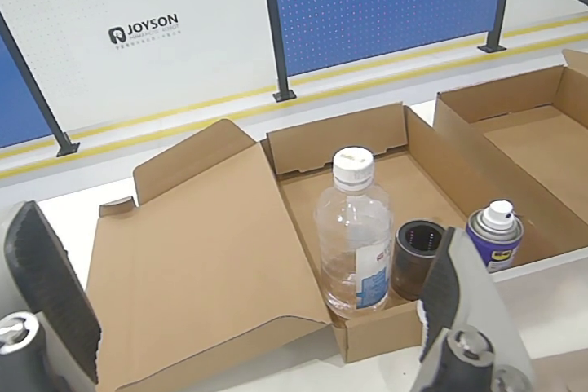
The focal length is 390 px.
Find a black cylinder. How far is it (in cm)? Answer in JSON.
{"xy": [415, 269], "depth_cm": 36.6}
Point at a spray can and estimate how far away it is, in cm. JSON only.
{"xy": [494, 236], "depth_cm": 32.3}
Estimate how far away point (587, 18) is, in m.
2.575
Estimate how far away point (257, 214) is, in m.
0.451
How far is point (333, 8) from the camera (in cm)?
230.2
